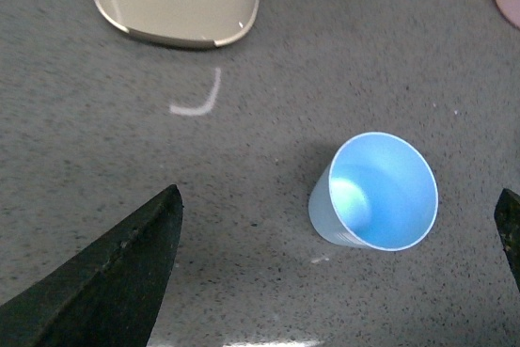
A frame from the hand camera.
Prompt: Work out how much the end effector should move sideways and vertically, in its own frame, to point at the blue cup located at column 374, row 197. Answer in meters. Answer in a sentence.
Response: Shift 0.051 meters right and 0.132 meters down.

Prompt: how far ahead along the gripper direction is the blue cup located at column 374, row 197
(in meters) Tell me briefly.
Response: 0.161 meters or so.

